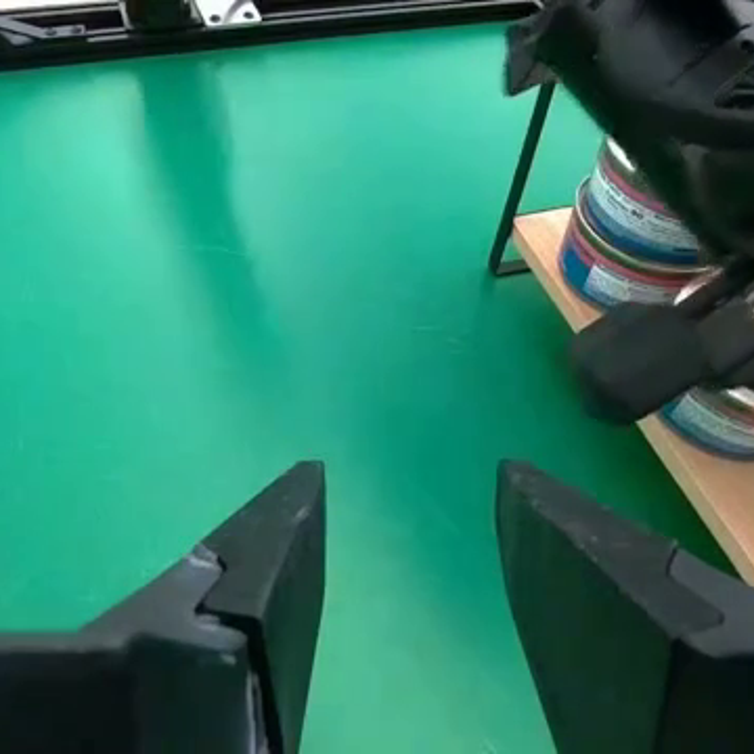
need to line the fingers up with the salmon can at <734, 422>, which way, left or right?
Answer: right
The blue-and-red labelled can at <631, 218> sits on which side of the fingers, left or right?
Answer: right
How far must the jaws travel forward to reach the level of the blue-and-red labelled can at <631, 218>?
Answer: 0.247 meters
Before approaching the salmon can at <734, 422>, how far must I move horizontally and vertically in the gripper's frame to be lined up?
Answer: 0.164 meters right; 0.072 meters down
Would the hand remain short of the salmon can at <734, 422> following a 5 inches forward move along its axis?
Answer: yep
